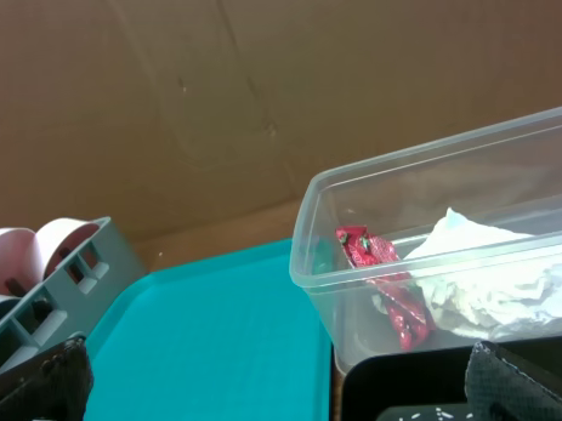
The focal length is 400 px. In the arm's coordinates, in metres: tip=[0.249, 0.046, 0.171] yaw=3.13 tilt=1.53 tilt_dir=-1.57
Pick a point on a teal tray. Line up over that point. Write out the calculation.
Teal tray: at (209, 345)
Spot straight below the gripper: below the picture
Gap right in the picture ≈ -0.147 m
Gap up in the picture ≈ 0.233 m
Picture right, in the arm's axes = (cos(yaw), sin(yaw)) = (cos(3.13), sin(3.13)) = (-1.000, 0.012)
Picture up, in the arm's axes = (-sin(yaw), cos(yaw)) = (-0.012, -1.000)
Move = gap right × picture right + gap up × picture up = -0.147 × (-1.000, 0.012) + 0.233 × (-0.012, -1.000) = (0.144, -0.235) m
New position = tip + move = (0.249, 0.046) + (0.144, -0.235) = (0.393, -0.189) m
Length of the move = √(0.144² + (-0.235)²) = 0.276 m
Lined up before the move (within 0.02 m)? 0.276 ≥ 0.02, so no
